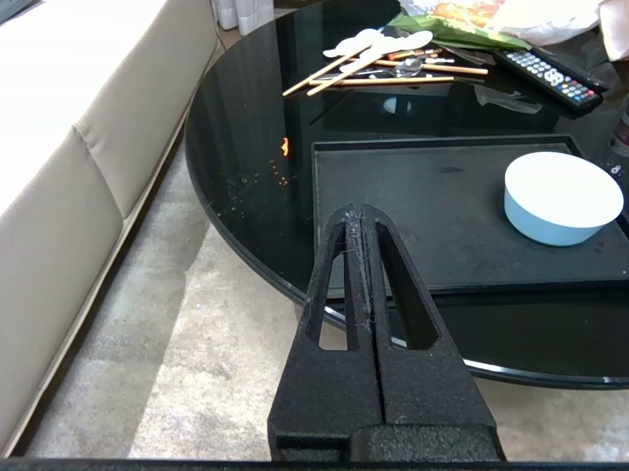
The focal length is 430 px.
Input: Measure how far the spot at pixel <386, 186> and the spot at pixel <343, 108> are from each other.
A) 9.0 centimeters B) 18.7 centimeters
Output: B) 18.7 centimeters
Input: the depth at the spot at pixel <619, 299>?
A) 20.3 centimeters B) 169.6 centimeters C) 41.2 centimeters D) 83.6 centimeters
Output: C) 41.2 centimeters
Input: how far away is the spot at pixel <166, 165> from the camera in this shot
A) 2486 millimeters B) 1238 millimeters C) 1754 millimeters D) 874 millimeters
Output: B) 1238 millimeters
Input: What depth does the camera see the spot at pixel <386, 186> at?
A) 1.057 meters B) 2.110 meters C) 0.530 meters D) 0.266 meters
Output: C) 0.530 meters
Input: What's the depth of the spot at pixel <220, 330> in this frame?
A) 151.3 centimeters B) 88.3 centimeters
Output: B) 88.3 centimeters
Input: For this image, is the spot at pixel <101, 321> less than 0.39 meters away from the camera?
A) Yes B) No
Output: B) No
